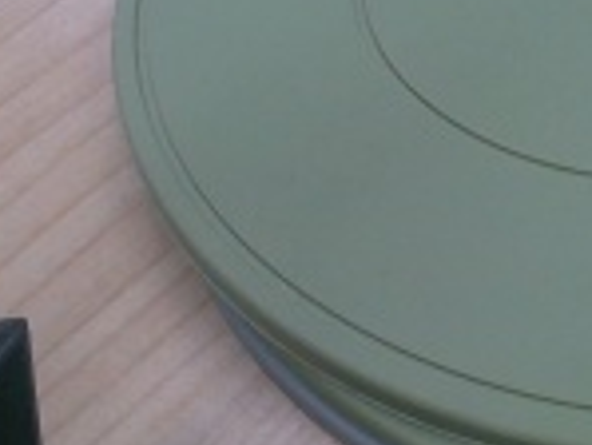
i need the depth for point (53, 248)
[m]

0.135 metres.

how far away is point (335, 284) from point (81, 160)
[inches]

2.4 inches.

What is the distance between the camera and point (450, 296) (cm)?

9.6 centimetres.

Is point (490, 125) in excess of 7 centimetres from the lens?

Yes.

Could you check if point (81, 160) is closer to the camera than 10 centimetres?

No.

